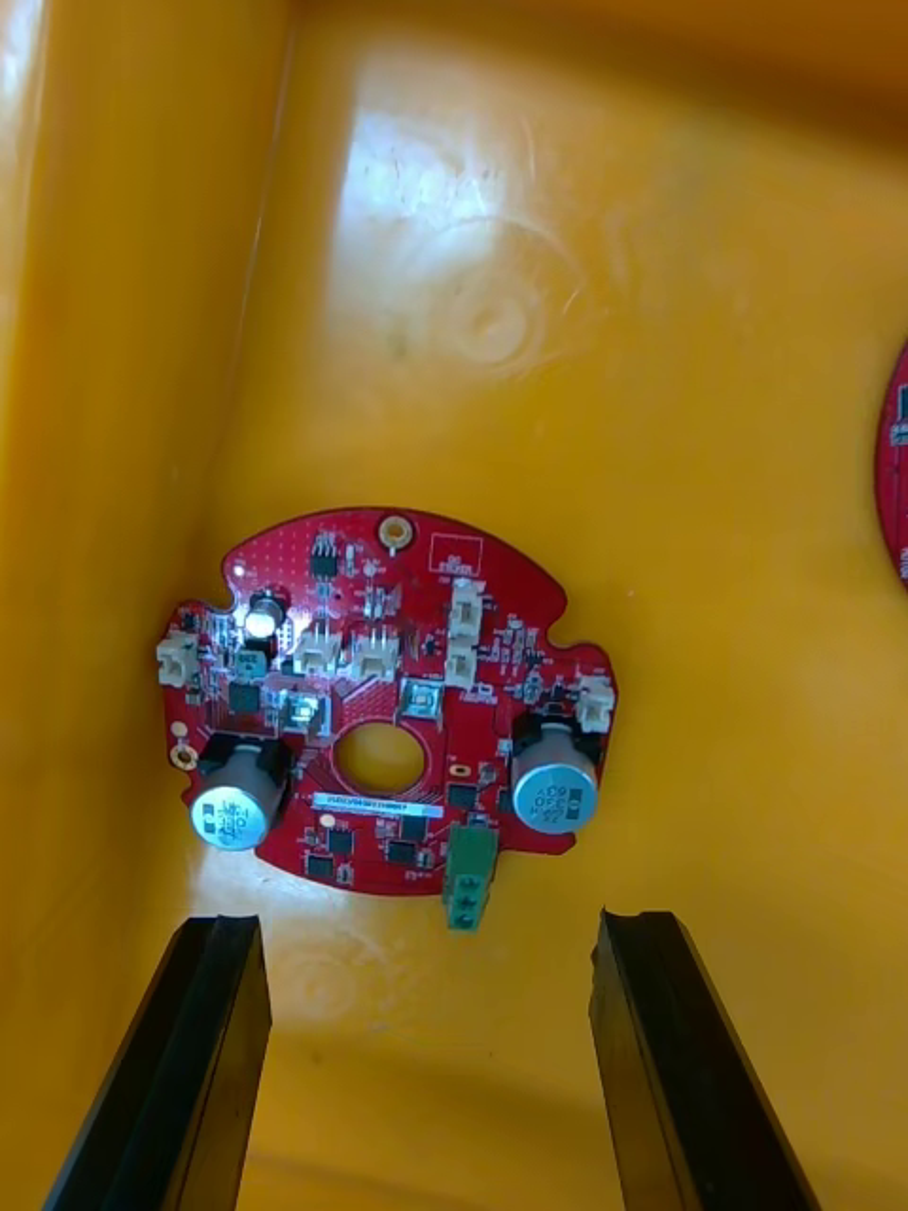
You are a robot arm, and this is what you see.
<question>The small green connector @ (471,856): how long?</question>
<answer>2.1 centimetres</answer>
